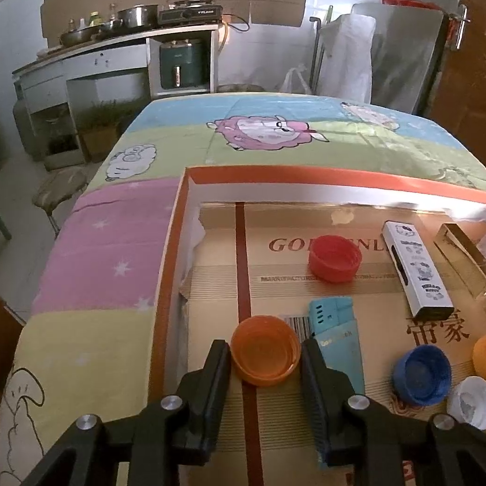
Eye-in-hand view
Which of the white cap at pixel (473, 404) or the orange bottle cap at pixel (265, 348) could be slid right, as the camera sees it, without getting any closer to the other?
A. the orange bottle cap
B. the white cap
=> B
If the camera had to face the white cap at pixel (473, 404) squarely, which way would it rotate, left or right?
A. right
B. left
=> A
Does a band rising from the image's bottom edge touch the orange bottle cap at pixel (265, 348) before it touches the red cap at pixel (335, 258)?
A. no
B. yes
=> B
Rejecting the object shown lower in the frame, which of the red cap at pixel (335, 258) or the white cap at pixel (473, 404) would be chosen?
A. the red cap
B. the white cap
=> A
